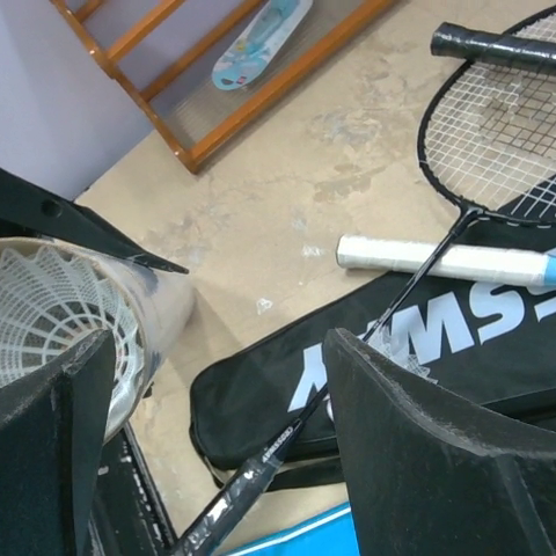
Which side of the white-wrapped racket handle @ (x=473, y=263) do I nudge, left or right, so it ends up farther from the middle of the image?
left

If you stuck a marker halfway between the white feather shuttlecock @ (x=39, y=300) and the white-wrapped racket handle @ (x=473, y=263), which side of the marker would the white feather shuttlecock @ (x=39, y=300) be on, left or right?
left

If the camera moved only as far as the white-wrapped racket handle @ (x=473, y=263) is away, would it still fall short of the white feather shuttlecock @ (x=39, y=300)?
no

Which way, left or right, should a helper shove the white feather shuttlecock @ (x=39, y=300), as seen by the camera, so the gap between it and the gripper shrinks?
right

